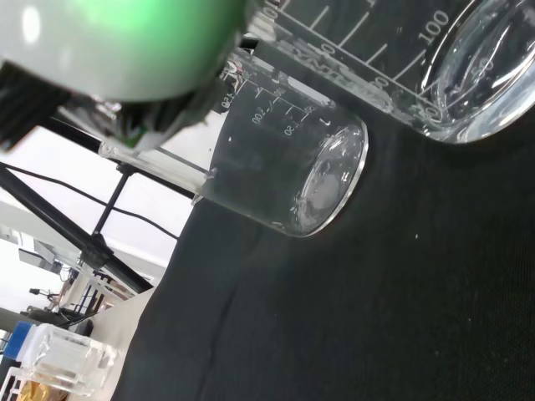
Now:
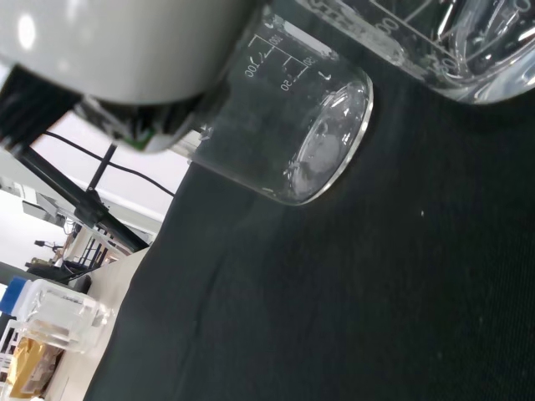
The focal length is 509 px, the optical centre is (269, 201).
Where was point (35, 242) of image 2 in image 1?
[30, 290]
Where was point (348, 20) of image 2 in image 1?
[346, 78]
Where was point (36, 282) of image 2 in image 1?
[41, 326]
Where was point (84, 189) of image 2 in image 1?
[90, 232]
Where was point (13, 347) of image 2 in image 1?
[15, 394]
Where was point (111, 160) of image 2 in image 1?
[115, 205]
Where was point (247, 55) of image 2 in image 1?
[253, 105]
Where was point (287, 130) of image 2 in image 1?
[292, 170]
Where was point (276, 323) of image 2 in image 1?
[290, 344]
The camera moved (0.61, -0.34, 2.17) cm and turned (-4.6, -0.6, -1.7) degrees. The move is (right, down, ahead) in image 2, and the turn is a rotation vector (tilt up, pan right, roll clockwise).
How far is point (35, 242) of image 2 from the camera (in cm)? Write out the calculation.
Same point in image 1: (30, 290)
Lens distortion: small
Corrected for the turn = (30, 290) rotated by (4.6, 0.6, 1.7) degrees = (37, 241)
Parallax in x = 37 - 35 = 2 px, too small to triangulate
Depth by eye: about 448.7 cm
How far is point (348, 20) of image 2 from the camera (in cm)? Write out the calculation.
Same point in image 1: (346, 78)
Lens distortion: small
Corrected for the turn = (346, 78) rotated by (4.6, 0.6, 1.7) degrees = (358, 36)
Parallax in y = 36 - 20 = 16 px
Pixels from centre = 36 - 201 = -165 px
Depth = (focal length * move down - pixels from centre * move ahead) / parallax = (509 * (-0.34) - (-165) * 2.17) / 16 = (-173.06 - (-358.05)) / 16 = 184.99 / 16 = 11.6 cm
